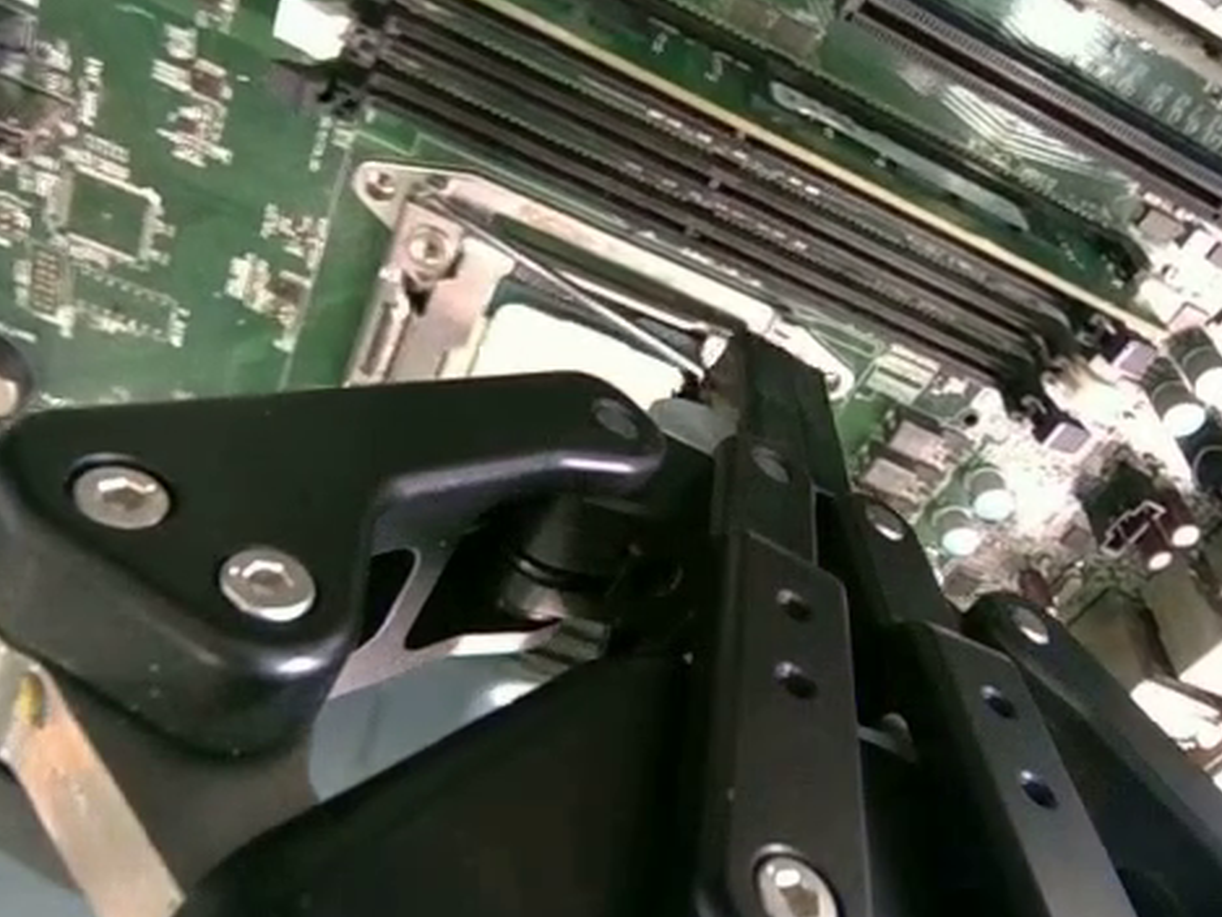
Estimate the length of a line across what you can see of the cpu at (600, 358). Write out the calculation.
Actual size ≈ 3.9 cm
Edge pixels: (482, 335), (681, 375)
Size in pixels = sqrt((681 - 482)^2 + (375 - 335)^2) = 203 px
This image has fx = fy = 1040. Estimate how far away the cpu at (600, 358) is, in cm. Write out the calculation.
Depth = focal length * actual size / size in pixels = 1040 * 3.9 / 203 = 20.0 cm
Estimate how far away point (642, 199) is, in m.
0.183
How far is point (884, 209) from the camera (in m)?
0.182
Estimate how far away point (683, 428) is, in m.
0.128
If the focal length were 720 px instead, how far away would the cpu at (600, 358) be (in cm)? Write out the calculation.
Depth = focal length * actual size / size in pixels = 720 * 3.9 / 203 = 13.8 cm
